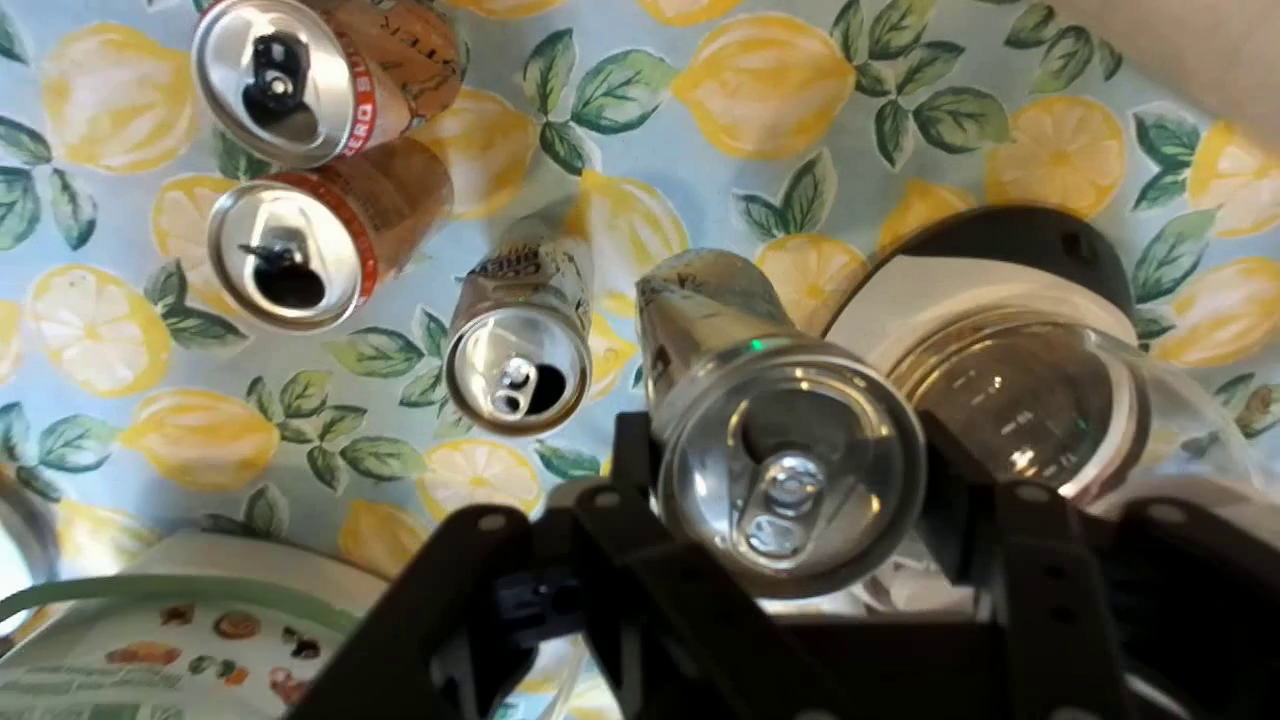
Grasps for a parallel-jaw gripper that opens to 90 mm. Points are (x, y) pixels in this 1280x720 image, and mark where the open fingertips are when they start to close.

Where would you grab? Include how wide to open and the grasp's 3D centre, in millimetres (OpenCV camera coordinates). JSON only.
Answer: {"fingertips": [[428, 316], [616, 369]], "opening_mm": 78, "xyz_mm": [-49, -9, 296]}

